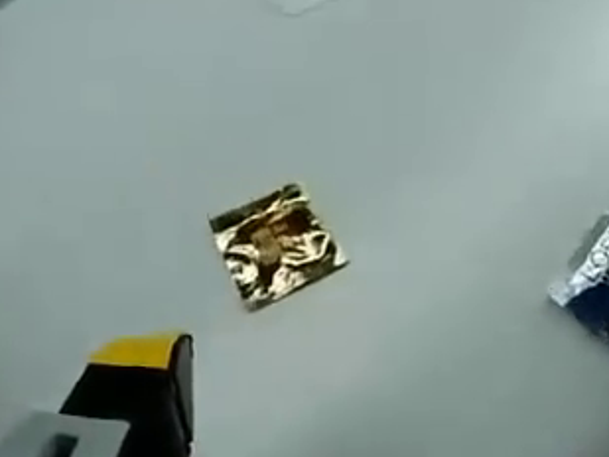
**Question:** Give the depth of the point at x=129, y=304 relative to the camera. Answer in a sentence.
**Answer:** In this image, the depth of the point at x=129, y=304 is roughly 24.0 centimeters.

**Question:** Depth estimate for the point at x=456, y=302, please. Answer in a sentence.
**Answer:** The point at x=456, y=302 appears at a camera distance of 20.6 centimeters.

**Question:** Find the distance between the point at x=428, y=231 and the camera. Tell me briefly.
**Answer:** The point at x=428, y=231 is at a depth of 23.0 centimeters.

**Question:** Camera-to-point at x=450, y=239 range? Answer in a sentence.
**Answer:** By my estimate, the point at x=450, y=239 is 22.5 centimeters from the camera.

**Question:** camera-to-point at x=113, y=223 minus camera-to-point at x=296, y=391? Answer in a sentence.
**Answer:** The depth of the point at x=113, y=223 minus the depth of the point at x=296, y=391 comes out to 7.5 centimeters.

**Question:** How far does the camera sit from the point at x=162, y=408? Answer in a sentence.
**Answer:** From the viewpoint of this photo, the point at x=162, y=408 is 8.0 centimeters away.

